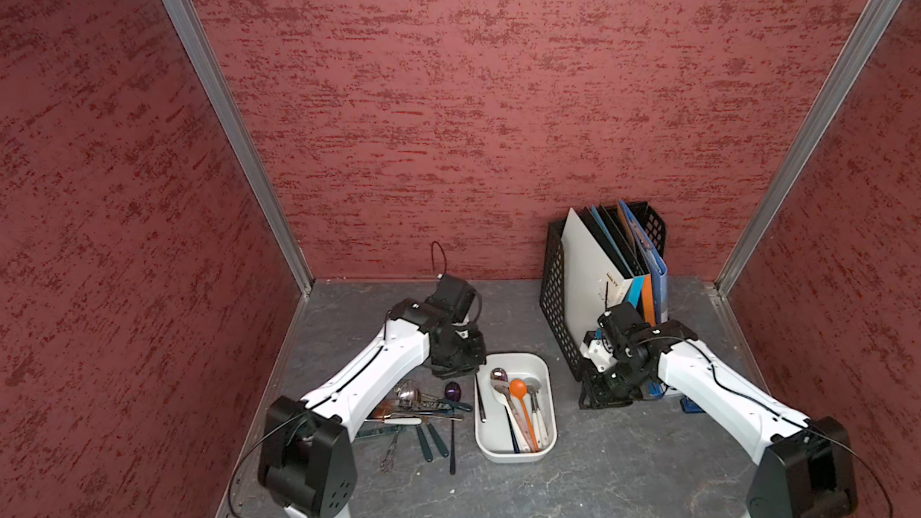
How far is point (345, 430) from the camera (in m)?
0.459
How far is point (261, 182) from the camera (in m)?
0.995
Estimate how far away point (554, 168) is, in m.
0.989
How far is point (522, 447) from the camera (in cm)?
91.6
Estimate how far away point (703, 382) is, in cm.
54.7
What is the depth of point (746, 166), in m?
0.992
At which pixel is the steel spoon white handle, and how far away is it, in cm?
(532, 384), 101.0 cm
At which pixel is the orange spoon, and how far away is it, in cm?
(518, 387), 99.6 cm
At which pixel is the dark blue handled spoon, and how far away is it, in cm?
(498, 375), 101.4 cm
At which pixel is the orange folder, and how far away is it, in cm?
(648, 290), 87.4 cm
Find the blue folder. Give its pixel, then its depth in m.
(659, 271), 0.846 m
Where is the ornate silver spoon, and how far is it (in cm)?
(387, 465), 89.7 cm
